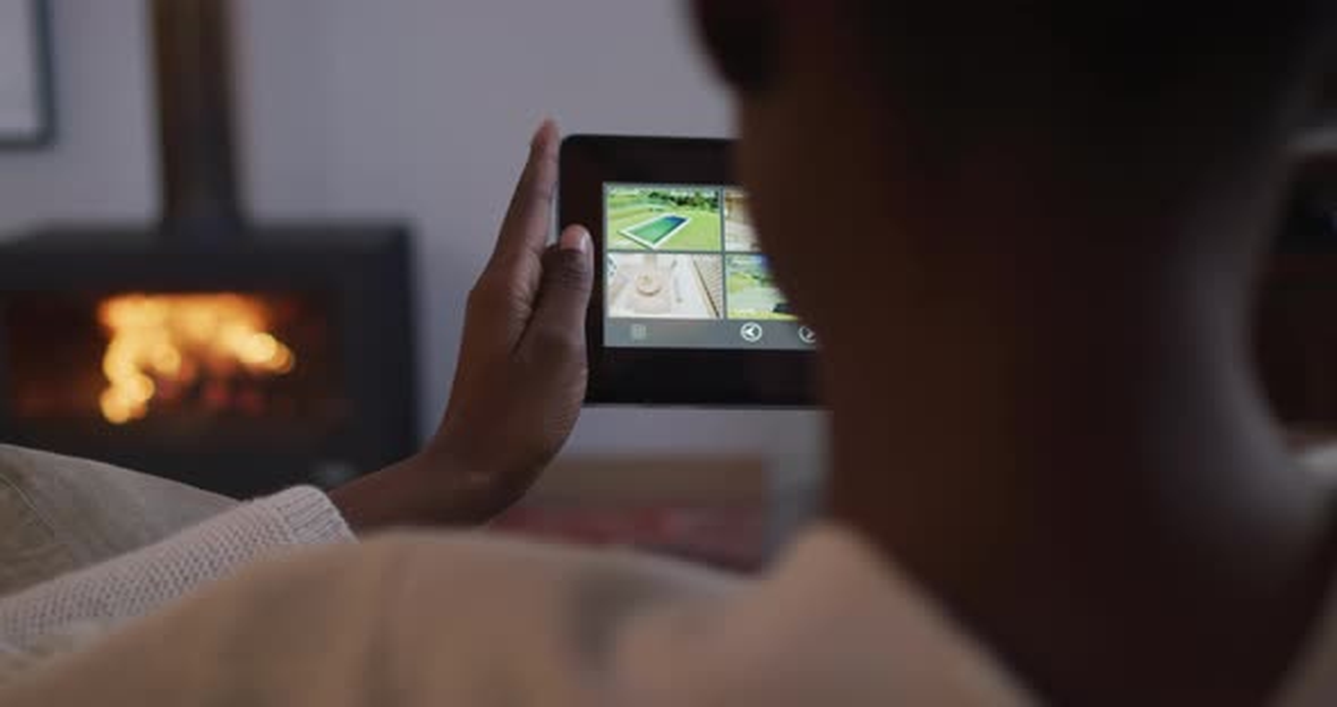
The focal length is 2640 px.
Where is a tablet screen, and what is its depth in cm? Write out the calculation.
Position in the image: (690, 273)
Endpoints: (603, 207), (805, 350)
Apparent size = sqrt((805 - 603)^2 + (350 - 207)^2) = 247 px
True size ≈ 10.7 cm
Depth = focal length * true size / apparent size = 2640 * 10.7 / 247 = 114.4 cm
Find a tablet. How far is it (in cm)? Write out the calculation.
Position in the image: (680, 279)
Endpoints: (606, 137), (746, 406)
Apparent size = sqrt((746 - 606)^2 + (406 - 137)^2) = 303 px
True size ≈ 13.2 cm
Depth = focal length * true size / apparent size = 2640 * 13.2 / 303 = 115.0 cm
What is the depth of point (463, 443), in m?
1.232
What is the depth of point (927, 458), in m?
0.704
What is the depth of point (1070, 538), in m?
0.699
